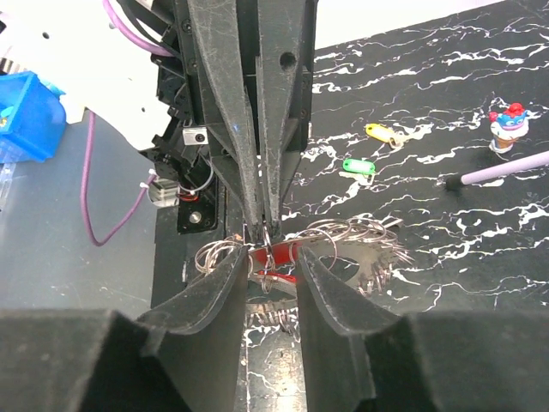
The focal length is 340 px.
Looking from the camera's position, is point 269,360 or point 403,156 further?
point 403,156

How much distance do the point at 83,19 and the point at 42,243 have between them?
1.621 feet

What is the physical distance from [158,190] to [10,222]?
349 mm

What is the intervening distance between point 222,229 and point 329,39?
42.6cm

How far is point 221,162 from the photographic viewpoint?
0.194 m

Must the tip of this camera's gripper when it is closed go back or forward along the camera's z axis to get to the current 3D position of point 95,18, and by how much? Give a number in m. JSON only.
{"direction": "forward", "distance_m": 0.133}

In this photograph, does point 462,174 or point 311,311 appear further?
point 462,174

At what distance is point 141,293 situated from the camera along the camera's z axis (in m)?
0.527

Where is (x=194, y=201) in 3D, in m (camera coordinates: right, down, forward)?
(-0.135, -0.014, 0.565)

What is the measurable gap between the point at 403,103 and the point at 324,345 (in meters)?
0.559

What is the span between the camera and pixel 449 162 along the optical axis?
1.594 feet

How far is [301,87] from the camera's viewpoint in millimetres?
163

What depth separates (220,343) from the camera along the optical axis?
77 millimetres

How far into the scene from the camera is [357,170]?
1.694ft

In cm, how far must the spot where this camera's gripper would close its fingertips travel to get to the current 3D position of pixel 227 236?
40.3

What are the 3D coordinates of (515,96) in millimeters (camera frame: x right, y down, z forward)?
(364, -170, 502)

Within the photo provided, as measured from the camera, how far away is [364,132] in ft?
1.787

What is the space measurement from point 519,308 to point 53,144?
34.52 inches

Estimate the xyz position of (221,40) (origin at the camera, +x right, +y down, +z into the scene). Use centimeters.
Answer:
(-2.4, -7.6, 15.0)

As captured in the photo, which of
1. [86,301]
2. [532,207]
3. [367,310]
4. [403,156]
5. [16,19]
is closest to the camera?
[367,310]

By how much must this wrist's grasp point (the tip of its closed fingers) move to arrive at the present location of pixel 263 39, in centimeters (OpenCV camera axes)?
(-0.4, -9.6, 0.1)

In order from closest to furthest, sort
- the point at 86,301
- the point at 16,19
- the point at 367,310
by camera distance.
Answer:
the point at 367,310 → the point at 16,19 → the point at 86,301

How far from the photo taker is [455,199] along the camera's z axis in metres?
0.461

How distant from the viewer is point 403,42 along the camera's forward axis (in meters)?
0.603

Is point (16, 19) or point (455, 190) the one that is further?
point (455, 190)

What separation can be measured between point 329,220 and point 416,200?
0.410ft

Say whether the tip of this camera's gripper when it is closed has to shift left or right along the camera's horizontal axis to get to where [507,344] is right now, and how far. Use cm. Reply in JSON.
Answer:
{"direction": "right", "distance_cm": 2.3}
